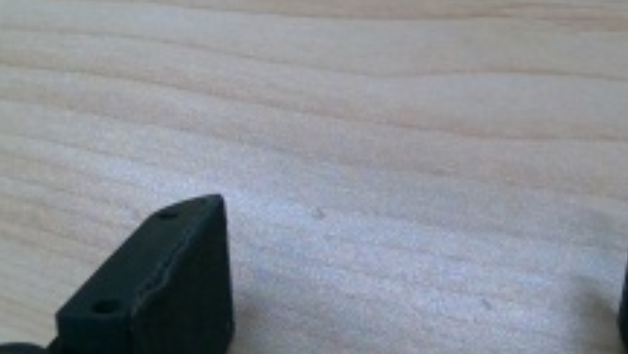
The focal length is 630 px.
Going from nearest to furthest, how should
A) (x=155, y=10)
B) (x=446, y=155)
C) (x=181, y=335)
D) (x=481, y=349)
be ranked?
(x=181, y=335)
(x=481, y=349)
(x=446, y=155)
(x=155, y=10)

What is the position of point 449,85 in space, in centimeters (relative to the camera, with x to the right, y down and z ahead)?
(2.8, -1.9, 12.9)

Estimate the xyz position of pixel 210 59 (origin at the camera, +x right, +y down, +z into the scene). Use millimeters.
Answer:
(-21, -24, 137)

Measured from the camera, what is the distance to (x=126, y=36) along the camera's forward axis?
0.469ft

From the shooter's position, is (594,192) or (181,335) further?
(594,192)

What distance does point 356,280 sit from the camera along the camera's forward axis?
107mm

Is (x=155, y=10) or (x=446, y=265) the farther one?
(x=155, y=10)

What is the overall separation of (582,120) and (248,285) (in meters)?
0.072

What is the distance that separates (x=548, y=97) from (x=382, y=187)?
4.0cm

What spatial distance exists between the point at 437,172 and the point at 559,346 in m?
0.038

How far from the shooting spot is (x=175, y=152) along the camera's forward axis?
0.125 meters

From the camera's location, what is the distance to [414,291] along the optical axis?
0.105 m

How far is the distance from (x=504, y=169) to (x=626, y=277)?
3.5 cm

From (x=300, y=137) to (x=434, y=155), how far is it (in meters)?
0.026

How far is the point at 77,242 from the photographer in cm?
11.6

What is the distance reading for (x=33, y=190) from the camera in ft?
0.403

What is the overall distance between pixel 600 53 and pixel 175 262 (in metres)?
0.102

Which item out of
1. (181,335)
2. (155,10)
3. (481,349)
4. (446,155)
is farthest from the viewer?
(155,10)

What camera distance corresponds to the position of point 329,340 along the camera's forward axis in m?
0.102

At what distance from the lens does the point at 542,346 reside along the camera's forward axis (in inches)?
3.85

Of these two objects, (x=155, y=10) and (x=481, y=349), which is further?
(x=155, y=10)

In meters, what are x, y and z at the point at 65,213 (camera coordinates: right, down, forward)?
(-0.045, 0.007, 0.120)

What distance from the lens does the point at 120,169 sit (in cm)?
12.4
